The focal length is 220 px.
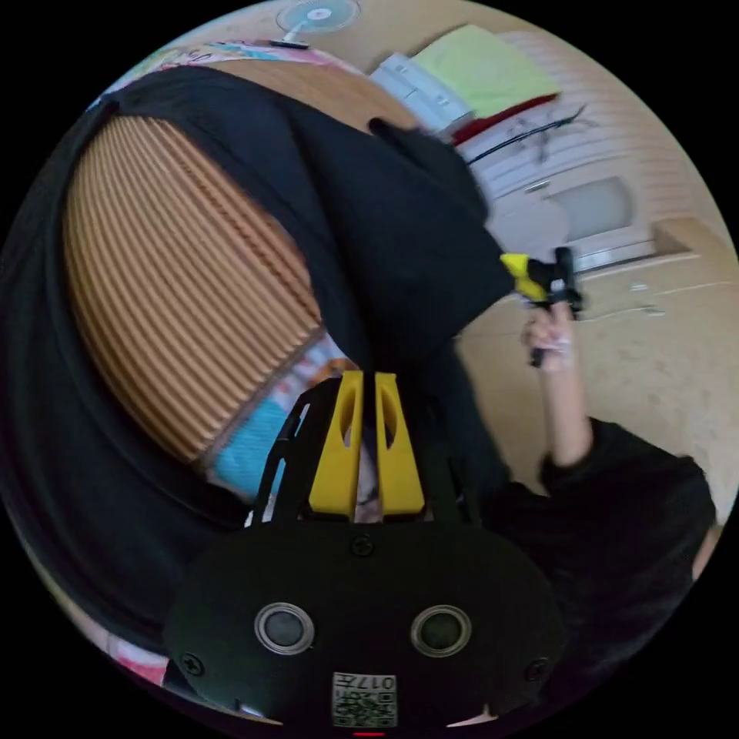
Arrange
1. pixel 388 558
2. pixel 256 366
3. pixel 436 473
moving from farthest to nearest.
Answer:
pixel 256 366, pixel 436 473, pixel 388 558

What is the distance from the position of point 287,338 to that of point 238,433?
0.085m

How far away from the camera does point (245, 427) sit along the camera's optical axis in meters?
0.150

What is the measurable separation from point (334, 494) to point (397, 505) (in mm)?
20

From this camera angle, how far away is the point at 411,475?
70 millimetres

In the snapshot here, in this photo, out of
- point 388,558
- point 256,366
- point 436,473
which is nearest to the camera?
point 388,558

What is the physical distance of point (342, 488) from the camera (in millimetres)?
65

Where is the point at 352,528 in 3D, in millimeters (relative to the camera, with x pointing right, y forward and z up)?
(-5, 49, -40)

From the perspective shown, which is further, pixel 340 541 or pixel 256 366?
pixel 256 366

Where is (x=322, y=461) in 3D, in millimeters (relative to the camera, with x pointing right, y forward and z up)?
(-18, 72, -29)

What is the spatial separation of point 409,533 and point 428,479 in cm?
2.3

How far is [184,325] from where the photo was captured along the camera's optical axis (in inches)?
4.67

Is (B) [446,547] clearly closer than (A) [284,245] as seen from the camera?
Yes

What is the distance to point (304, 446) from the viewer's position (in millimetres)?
77

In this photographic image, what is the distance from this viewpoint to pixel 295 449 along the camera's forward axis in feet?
0.248

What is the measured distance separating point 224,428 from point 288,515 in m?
0.121

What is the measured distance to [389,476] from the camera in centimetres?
7.0

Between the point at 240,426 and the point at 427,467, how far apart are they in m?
0.143

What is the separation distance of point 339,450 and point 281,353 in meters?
0.116

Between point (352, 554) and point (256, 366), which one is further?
point (256, 366)

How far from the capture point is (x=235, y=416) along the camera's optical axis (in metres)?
0.143

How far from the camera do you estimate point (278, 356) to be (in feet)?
0.533

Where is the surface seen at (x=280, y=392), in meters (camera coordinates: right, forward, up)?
(-0.075, 0.167, -0.012)
